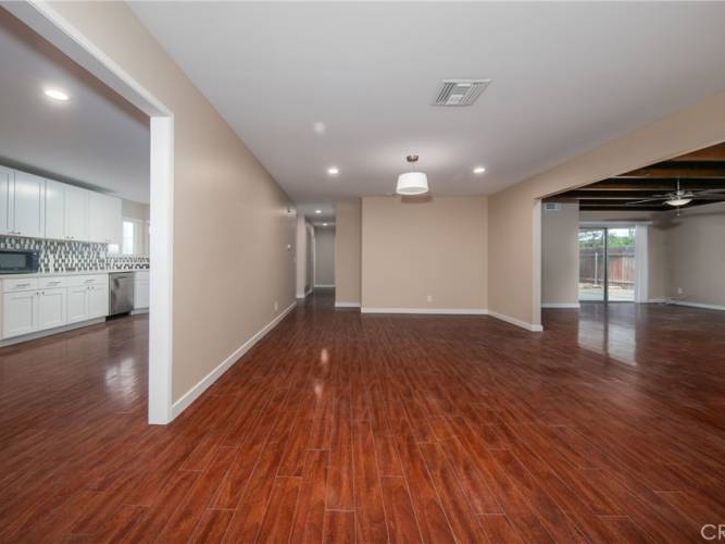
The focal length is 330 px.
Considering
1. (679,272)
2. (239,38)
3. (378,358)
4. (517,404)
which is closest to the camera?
(239,38)

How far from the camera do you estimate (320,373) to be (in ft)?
11.0

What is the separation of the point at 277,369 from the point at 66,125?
3427 millimetres

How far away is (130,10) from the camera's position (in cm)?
183

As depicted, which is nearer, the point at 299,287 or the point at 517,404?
the point at 517,404

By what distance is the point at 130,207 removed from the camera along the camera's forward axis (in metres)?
7.31

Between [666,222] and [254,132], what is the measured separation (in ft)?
37.2

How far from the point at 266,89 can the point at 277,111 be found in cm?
38

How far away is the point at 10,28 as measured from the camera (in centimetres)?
196

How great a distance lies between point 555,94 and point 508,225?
3.86m

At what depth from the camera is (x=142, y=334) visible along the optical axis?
501 cm

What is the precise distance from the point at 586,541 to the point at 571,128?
12.3 ft

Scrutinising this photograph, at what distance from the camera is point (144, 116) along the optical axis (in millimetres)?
3153

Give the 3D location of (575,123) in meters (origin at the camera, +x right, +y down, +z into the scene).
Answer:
(2.22, -1.55, 3.50)

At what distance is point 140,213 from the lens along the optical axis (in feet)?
25.0

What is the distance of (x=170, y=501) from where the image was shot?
1507 mm

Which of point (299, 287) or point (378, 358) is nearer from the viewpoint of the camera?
point (378, 358)

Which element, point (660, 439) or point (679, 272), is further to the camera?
point (679, 272)

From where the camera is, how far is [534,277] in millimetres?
5690

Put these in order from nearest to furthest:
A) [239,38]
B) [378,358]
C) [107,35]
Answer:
[107,35], [239,38], [378,358]

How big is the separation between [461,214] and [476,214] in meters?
0.34

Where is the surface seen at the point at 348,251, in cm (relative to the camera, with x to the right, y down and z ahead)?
(-39, -53, 852)

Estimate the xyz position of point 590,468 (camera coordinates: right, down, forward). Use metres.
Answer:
(1.27, 1.09, 1.87)
